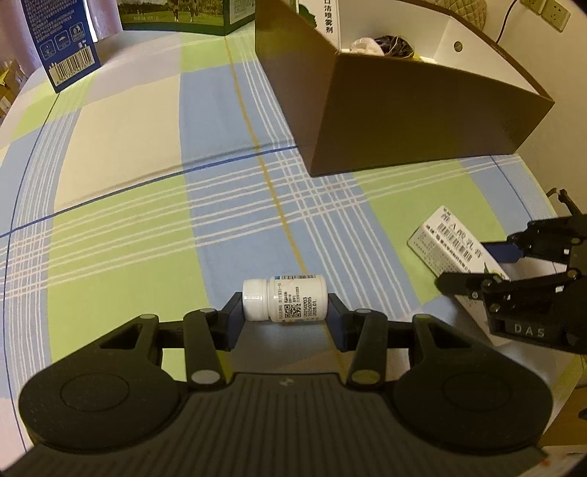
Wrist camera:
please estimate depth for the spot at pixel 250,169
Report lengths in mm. 234
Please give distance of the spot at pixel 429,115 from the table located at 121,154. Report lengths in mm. 289
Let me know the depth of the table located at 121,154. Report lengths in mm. 233
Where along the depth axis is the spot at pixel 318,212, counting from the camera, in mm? 220
